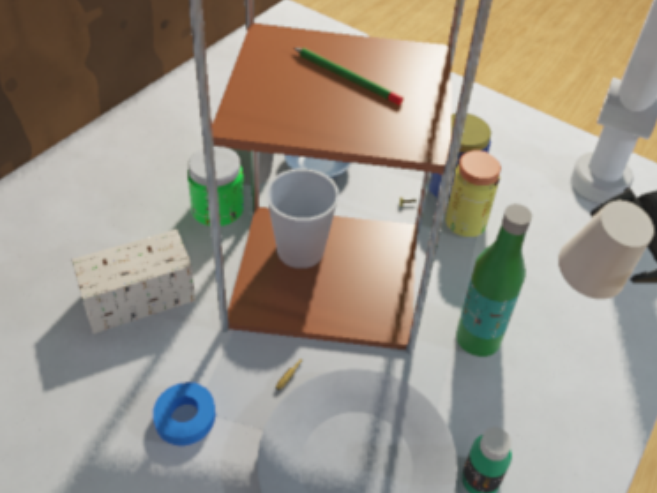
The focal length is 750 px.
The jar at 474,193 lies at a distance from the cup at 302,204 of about 23.2cm.
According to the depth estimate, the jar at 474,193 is 99.9cm from the camera.
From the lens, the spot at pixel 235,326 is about 94.9cm away.
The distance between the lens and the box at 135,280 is 91.3cm.
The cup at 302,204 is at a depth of 101.1cm.
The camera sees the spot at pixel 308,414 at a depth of 87.4cm.
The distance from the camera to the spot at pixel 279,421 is 85.8cm.
